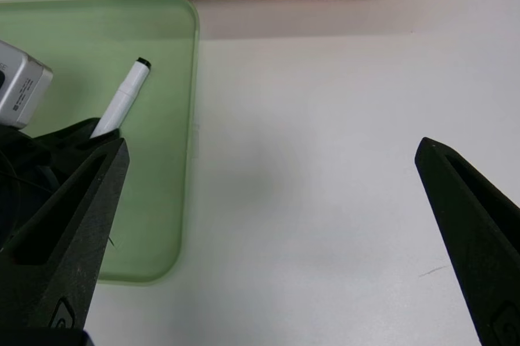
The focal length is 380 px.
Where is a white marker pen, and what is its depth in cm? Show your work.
Position in the image: (125, 95)
Edge pixels: (103, 134), (146, 60)
Size in pixels = √((146 − 103)² + (134 − 60)²) = 86 px
Real size ≈ 8.0 cm
Distance = focal length × real size / size in pixels = 380 × 8.0 / 86 = 35.3 cm
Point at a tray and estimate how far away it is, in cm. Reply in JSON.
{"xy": [86, 35], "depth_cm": 37.3}
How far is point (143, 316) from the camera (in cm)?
31.1
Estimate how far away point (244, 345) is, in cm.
29.7
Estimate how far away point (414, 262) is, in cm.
29.6
